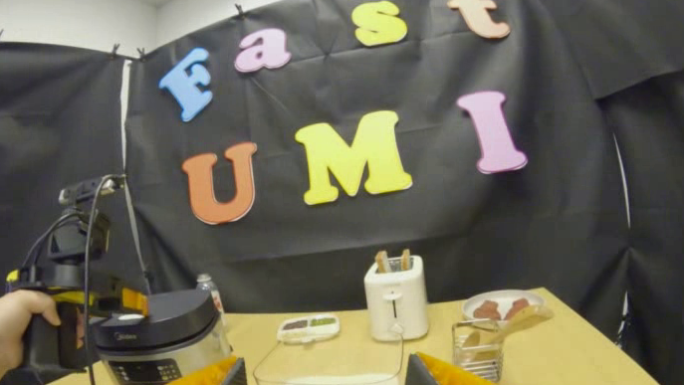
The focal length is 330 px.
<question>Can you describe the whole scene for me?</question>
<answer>A light wooden table holds several kitchen items, including a white toaster, a dark-lidded electric cooker, a small divided tray, a wire rack and a plate of food. Behind it hangs a black cloth with large colourful letters on it. At the left, a hand grips a black device with cables.</answer>
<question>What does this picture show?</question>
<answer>It shows a tabletop with kitchen appliances and food in front of a black backdrop decorated with colourful letters, with a hand holding a device at the left.</answer>
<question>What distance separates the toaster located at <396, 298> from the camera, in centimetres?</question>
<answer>61.7 cm</answer>
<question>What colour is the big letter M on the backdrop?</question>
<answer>Yellow.</answer>
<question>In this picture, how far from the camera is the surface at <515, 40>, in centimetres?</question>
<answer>92.1 cm</answer>
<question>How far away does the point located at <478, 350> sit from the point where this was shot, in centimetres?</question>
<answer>37.9 cm</answer>
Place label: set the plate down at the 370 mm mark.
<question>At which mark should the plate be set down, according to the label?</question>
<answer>The plate should be set down at the 370 mm mark.</answer>
